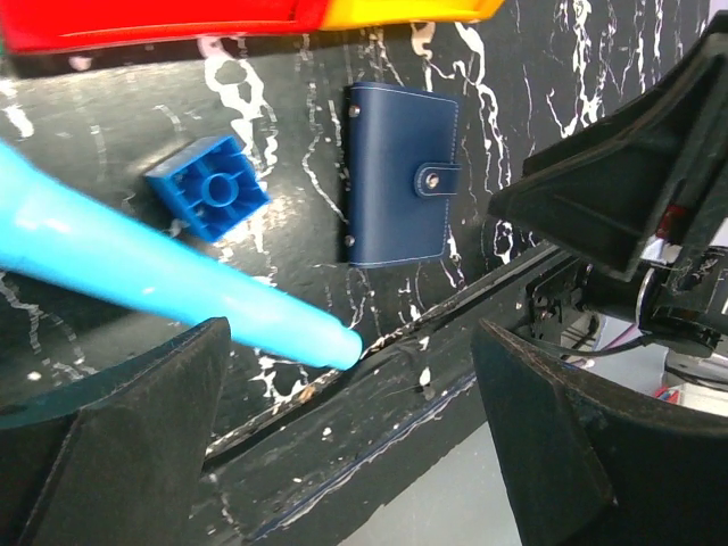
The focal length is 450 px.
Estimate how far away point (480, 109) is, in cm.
31.6
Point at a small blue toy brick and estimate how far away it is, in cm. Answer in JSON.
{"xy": [208, 187], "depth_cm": 18.2}
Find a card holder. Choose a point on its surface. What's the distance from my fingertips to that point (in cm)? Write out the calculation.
Where the fingertips would meet: at (350, 331), depth ≈ 14.9 cm
Card holder: at (403, 130), depth ≈ 25.7 cm
Forward = object depth - fingertip depth = 25.7 - 14.9 = 10.8 cm
Right of the fingertips ≈ 2.9 cm
Down from the fingertips ≈ -10.3 cm
Total distance = √(forward² + right² + down²) = √(10.8² + 2.9² + (-10.3)²) = 15.2 cm
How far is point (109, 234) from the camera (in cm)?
16.4
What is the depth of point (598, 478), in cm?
7.3
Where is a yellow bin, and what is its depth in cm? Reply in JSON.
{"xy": [367, 17], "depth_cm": 20.8}
